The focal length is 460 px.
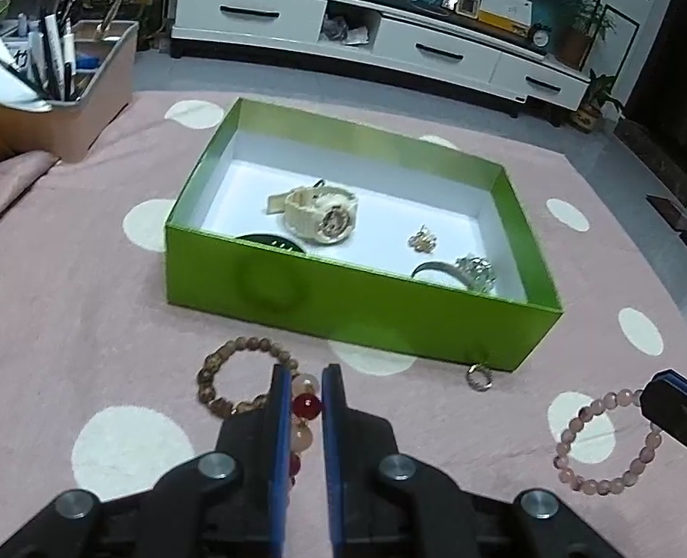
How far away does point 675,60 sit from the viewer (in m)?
2.176

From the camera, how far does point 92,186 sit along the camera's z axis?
0.373m

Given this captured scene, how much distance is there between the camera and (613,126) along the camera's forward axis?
254.4cm

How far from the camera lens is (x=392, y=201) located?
471 mm

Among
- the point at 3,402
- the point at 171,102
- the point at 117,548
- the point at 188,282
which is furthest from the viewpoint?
the point at 171,102

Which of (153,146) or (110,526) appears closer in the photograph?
(110,526)

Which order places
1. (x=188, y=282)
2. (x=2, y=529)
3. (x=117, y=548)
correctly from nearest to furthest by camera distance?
1. (x=117, y=548)
2. (x=2, y=529)
3. (x=188, y=282)

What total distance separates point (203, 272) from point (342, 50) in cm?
176.0

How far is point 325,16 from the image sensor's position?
168.6 cm

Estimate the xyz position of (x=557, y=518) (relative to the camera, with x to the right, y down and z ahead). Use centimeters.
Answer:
(3.7, 4.1, 6.6)

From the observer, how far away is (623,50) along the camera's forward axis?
2160 millimetres

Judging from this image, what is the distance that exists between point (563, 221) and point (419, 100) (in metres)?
1.526

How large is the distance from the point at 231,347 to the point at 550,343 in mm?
276

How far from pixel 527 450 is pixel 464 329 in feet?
0.338

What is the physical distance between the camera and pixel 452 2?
6.148 feet

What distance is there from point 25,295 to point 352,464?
0.980 ft

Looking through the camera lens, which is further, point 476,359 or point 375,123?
point 375,123

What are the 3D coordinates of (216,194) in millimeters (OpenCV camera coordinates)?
(-115, -77, 405)

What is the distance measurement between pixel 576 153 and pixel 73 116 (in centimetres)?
226.3

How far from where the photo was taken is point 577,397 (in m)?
0.348

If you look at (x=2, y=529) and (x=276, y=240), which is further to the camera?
(x=276, y=240)

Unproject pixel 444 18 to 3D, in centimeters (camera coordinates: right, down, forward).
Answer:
(46.3, -112.2, 174.2)

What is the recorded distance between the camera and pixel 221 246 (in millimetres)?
269
